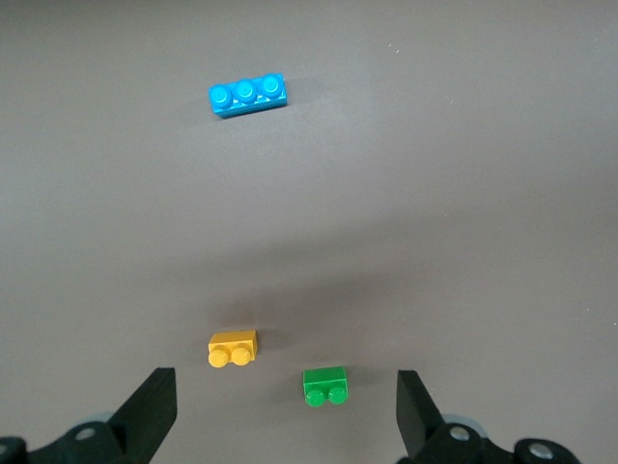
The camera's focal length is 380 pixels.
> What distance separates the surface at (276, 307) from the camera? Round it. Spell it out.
Fifty-six centimetres.
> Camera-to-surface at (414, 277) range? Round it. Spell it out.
Fifty-six centimetres.
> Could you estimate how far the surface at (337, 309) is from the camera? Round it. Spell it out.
Fifty-six centimetres.
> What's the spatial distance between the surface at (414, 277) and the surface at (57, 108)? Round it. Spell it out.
Fifty-five centimetres.
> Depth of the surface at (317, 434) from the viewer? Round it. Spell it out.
Sixty centimetres.
